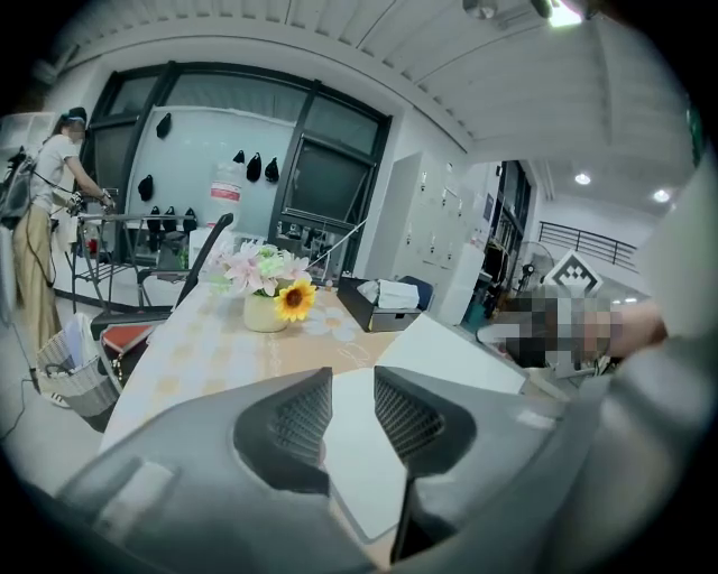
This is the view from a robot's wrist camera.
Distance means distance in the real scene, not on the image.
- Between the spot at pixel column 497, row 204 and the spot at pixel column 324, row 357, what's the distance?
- Roughly 4.8m
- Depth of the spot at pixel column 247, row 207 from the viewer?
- Roughly 1.4m
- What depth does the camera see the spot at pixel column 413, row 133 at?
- Roughly 1.5m
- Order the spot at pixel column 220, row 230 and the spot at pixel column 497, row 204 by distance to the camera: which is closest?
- The spot at pixel column 220, row 230
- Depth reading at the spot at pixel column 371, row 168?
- Roughly 1.7m
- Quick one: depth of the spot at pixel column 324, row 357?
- Roughly 0.3m
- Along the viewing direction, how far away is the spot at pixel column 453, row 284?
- Roughly 1.8m
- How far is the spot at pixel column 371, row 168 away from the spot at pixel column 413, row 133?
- Roughly 0.6m
